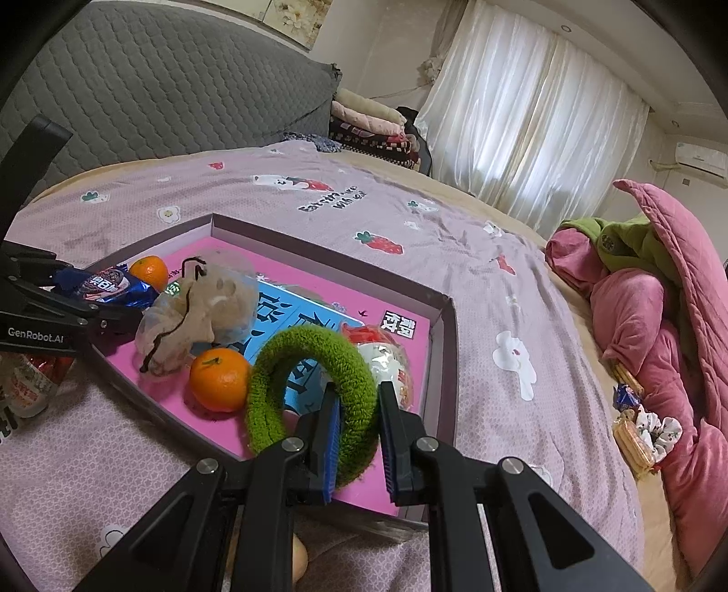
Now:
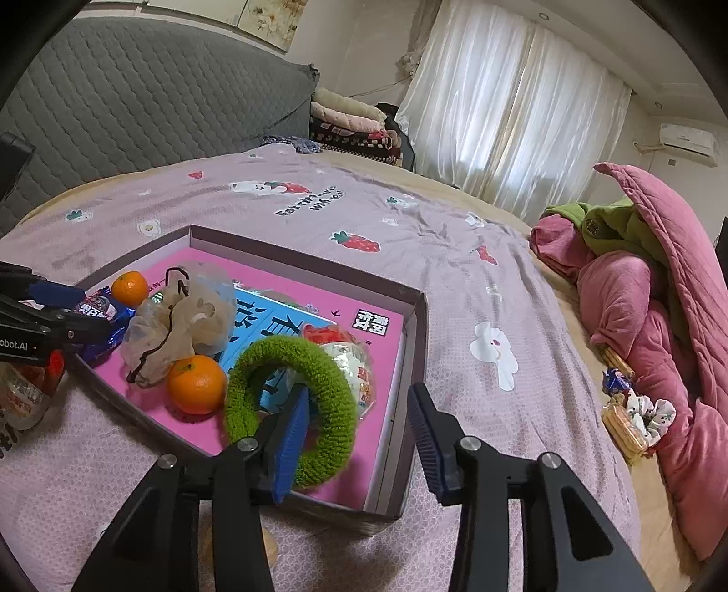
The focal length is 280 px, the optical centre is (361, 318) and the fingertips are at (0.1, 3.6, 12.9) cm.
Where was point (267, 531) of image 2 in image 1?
[298, 538]
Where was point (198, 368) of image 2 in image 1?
[226, 362]
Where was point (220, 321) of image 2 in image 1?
[241, 302]
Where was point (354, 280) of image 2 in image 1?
[380, 280]
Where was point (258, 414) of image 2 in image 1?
[283, 412]
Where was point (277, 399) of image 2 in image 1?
[306, 398]
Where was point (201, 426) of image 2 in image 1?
[223, 424]
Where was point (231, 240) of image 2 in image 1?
[254, 231]
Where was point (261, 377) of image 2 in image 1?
[284, 372]
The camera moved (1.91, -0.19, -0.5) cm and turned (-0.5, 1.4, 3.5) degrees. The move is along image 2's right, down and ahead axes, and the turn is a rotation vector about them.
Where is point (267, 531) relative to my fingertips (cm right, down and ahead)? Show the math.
In image 1: (298, 538)
Lens distortion: too large to triangulate
Depth by eye ≈ 9.3 cm
Right of the camera ≈ -4.2 cm
Down from the camera ≈ 9.5 cm
Offset = (right, down, depth) − fingertips = (-4.2, 9.5, 9.3) − (0.1, 3.6, 12.9) = (-4.3, 5.9, -3.6) cm
Between the fingers? no
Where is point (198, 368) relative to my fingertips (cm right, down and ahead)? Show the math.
In image 1: (226, 362)
Lens distortion: too large to triangulate
Depth by eye ≈ 13.5 cm
Right of the camera ≈ -9.1 cm
Down from the camera ≈ 2.7 cm
Offset = (right, down, depth) − fingertips = (-9.1, 2.7, 13.5) − (0.1, 3.6, 12.9) = (-9.2, -0.9, 0.6) cm
Between the fingers? no
